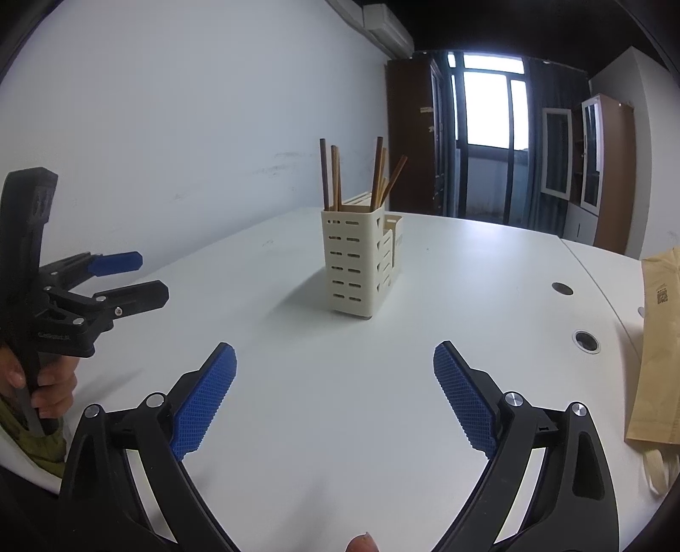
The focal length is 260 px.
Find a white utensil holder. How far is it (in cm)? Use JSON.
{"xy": [362, 242], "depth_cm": 34.8}
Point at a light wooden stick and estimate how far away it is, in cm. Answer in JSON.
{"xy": [388, 188], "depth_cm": 35.4}
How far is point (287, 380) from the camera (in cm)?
29.9
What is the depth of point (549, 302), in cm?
39.0
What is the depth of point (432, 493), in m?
0.160
